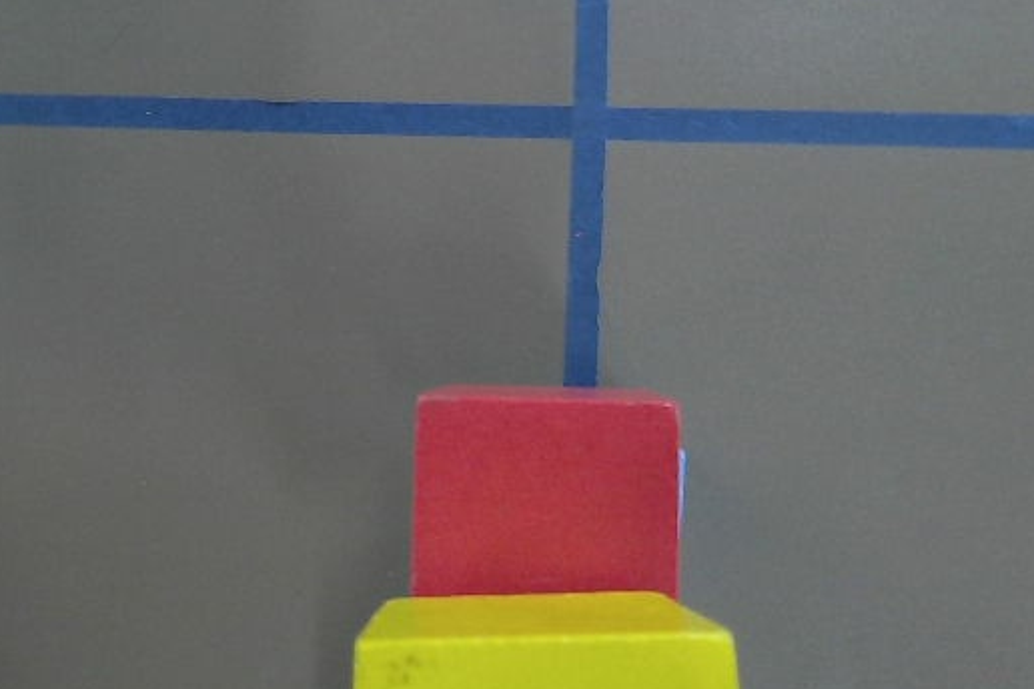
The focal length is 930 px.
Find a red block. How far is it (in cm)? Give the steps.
Location: (542, 489)
Opposite edges: (416, 491), (680, 493)
Size in pixels = sqrt((680 - 416)^2 + (493 - 491)^2) = 264 px
Real size ≈ 5.0 cm
Distance = focal length * real size / size in pixels = 930 * 5.0 / 264 = 17.6 cm
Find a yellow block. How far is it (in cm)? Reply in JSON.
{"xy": [546, 681], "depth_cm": 13.4}
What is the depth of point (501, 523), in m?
0.177
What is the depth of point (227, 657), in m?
0.279
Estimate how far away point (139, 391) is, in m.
0.286
